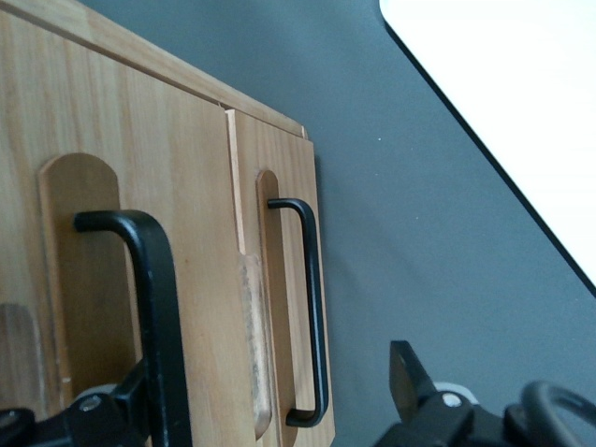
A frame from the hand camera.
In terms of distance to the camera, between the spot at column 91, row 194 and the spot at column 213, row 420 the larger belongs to the spot at column 213, row 420.
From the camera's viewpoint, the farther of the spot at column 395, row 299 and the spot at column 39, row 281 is the spot at column 395, row 299.
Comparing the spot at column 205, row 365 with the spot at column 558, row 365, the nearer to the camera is the spot at column 205, row 365.
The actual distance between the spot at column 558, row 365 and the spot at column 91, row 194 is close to 387mm.
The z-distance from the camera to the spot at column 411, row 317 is 362mm.
